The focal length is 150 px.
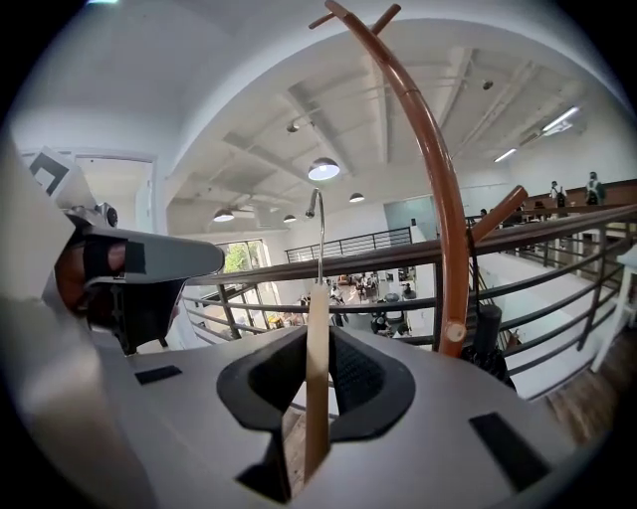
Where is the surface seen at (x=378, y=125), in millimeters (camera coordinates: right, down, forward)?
(1542, -3412, 3133)

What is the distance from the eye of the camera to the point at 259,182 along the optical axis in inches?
184.60

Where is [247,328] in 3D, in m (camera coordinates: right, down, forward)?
(-0.520, 0.532, 0.940)

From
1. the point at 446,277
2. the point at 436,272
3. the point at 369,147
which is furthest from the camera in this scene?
the point at 369,147

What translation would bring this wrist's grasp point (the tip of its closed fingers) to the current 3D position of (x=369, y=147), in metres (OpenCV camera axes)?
(1.628, -3.570, 4.130)

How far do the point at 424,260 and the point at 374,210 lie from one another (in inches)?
252.09

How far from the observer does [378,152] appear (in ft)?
15.19

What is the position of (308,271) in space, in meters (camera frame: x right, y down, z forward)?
(-0.055, 0.079, 0.647)

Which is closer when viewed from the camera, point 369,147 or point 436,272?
point 436,272

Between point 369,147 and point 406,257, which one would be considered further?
point 369,147

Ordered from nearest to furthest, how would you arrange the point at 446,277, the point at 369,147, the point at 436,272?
the point at 446,277 → the point at 436,272 → the point at 369,147

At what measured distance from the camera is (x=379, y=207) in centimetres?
613.3

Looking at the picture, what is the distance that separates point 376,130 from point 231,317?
5.17 metres

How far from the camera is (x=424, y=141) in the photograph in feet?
0.46

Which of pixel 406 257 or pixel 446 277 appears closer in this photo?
pixel 446 277

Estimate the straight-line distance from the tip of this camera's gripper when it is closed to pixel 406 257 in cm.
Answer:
48.6

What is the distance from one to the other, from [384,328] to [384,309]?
5.43m

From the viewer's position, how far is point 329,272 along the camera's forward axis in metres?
0.61

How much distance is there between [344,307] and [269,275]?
41.0 cm

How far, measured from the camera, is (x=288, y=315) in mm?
6802

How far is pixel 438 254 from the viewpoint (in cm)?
43.7

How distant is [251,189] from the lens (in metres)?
4.96

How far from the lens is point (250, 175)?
4084 millimetres

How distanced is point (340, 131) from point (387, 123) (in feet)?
4.32

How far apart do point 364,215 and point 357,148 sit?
288.0 centimetres
